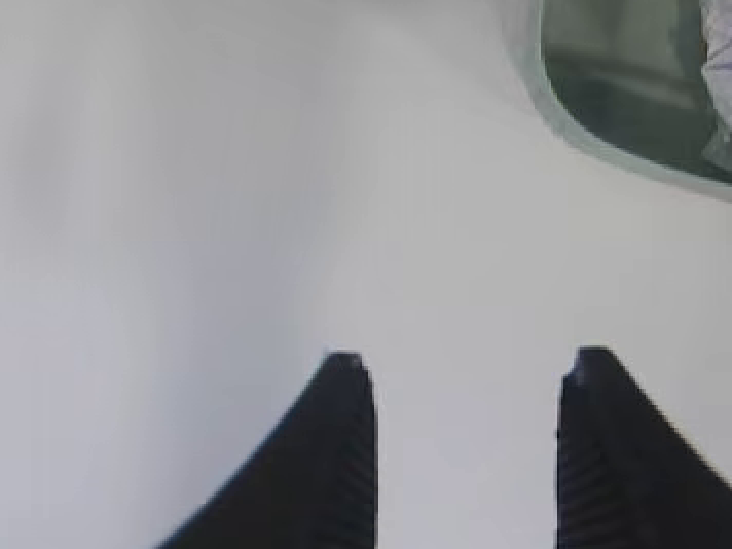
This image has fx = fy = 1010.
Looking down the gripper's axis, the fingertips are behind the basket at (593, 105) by 254 mm.
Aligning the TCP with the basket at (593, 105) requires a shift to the right.
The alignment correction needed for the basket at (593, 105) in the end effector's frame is 53 mm right and 62 mm down.
